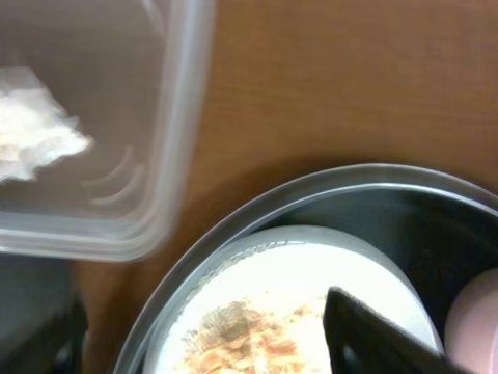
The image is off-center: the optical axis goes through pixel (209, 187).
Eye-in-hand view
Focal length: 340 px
hey, could you tell me where the crumpled tissue is compared to the gripper's fingertips? i'd like x, y, z in inches, with the camera's axes being x right, y forward, z up. [-4.8, 4.2, 2.9]
